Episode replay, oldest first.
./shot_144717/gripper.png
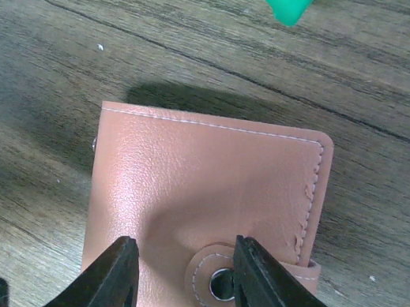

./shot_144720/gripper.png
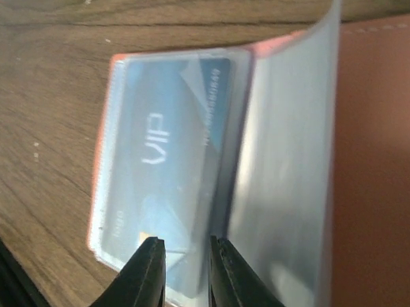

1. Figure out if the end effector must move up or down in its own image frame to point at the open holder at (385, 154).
In image space, the end effector points at the open holder at (385, 154) after moving up.
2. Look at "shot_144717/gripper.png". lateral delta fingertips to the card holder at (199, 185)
The off-center distance of the card holder at (199, 185) from the gripper centerline is 0.4 centimetres to the right.
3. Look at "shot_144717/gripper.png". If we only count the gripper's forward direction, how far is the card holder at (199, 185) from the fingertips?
Projected onto the approach axis, the distance from the fingertips to the card holder at (199, 185) comes to 1.1 centimetres.
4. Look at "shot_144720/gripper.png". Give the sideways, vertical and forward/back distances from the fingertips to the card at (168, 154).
Relative to the jaws and in their own frame, the card at (168, 154) is 0.7 centimetres to the left, 1.8 centimetres up and 3.4 centimetres forward.
